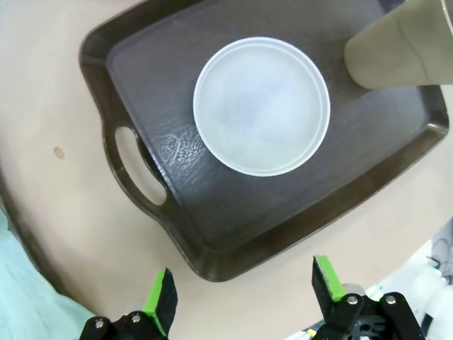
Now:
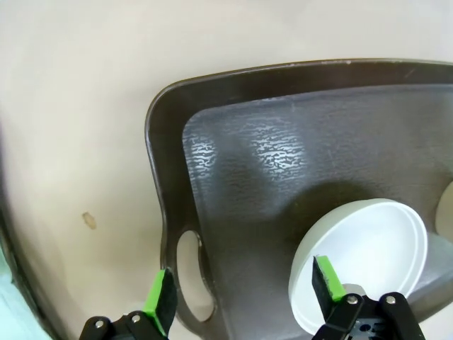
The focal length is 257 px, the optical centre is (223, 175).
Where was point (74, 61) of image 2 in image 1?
[24, 35]
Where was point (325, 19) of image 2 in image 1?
out of view
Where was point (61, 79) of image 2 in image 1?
[17, 48]
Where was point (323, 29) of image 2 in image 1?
out of view
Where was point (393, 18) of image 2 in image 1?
out of view
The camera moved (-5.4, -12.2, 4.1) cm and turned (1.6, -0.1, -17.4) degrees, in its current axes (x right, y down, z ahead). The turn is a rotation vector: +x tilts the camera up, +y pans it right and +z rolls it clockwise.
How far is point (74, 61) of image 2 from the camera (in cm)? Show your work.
Match in image 1: (24, 35)
Lens distortion: too large to triangulate
Depth: about 14.9 cm
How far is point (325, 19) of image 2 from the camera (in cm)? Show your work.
Match in image 1: out of view, so can't triangulate
Depth: about 17.4 cm
